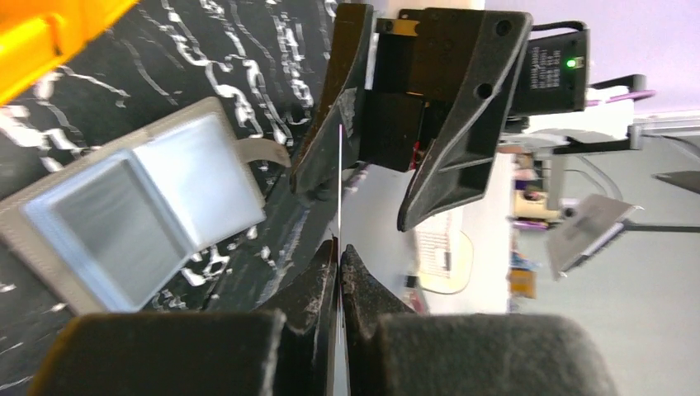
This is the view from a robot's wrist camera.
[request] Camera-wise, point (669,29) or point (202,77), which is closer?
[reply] Point (202,77) is closest.
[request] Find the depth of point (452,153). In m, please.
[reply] I'd estimate 0.187 metres.
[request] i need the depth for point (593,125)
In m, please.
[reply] It's about 0.407 metres away.
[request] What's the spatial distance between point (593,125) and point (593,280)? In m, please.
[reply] I'd say 2.594 metres.
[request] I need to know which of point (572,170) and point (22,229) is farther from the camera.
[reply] My answer is point (572,170).
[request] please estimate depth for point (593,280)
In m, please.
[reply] Close to 2.460 metres.
